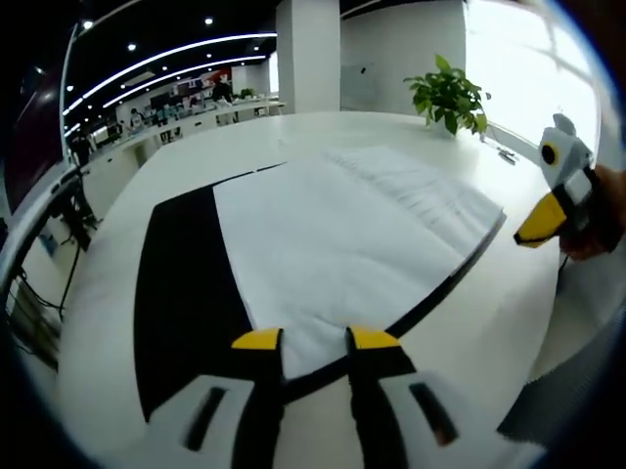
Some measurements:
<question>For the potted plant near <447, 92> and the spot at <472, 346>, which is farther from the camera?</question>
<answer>potted plant near <447, 92></answer>
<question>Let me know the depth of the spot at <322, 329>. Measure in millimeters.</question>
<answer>126</answer>
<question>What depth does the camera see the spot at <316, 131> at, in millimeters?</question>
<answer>569</answer>
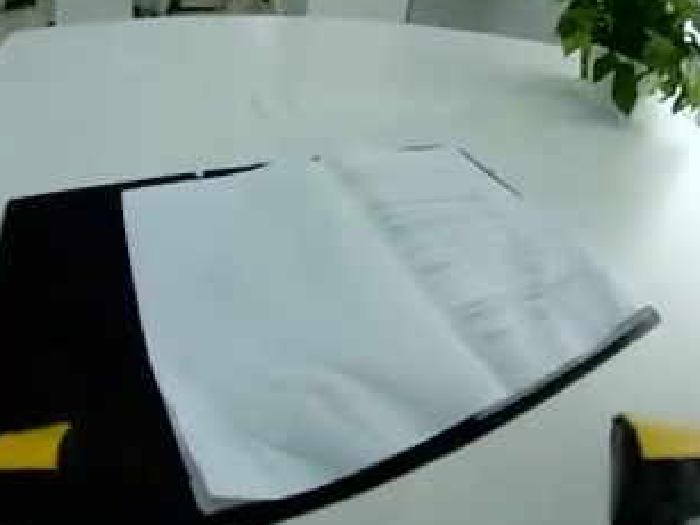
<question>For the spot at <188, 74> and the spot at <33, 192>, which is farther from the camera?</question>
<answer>spot at <188, 74></answer>
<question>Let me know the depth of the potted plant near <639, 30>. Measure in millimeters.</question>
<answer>716</answer>
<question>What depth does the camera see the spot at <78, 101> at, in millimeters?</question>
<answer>526</answer>
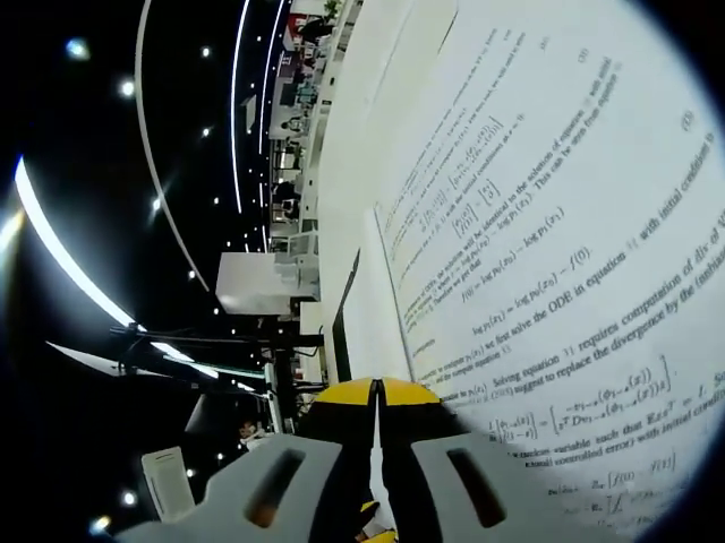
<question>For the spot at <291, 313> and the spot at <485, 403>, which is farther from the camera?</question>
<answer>spot at <291, 313></answer>
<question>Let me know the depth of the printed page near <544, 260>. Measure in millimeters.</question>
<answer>48</answer>
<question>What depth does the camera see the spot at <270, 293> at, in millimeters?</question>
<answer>4067</answer>
